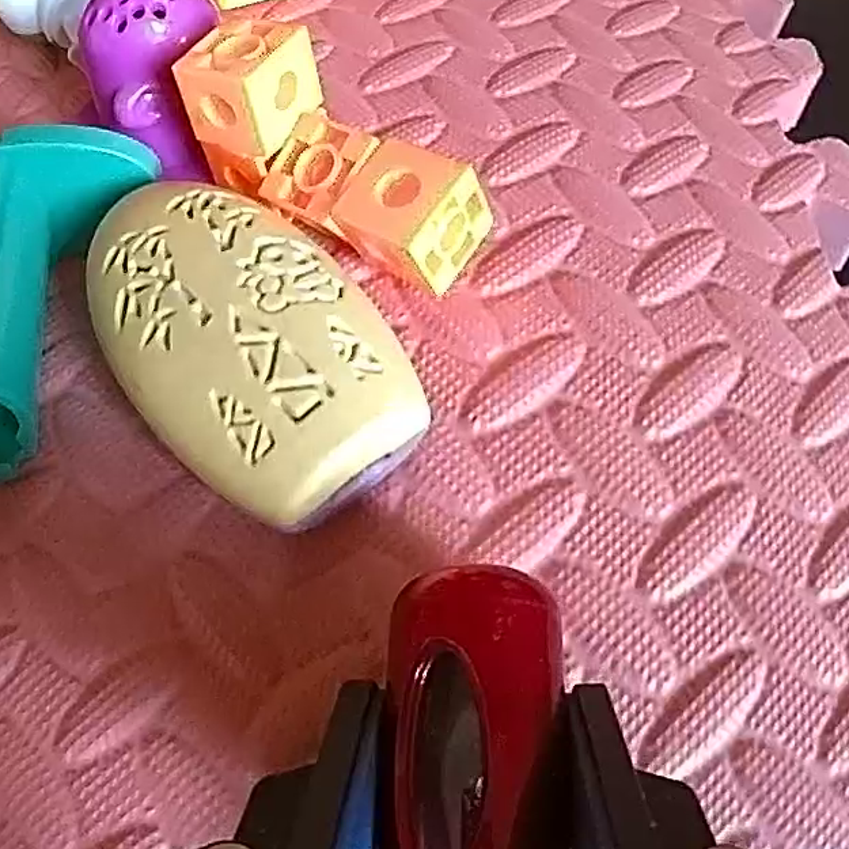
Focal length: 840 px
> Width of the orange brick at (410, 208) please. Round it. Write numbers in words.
One inch.
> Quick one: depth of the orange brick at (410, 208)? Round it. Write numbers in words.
Six inches.
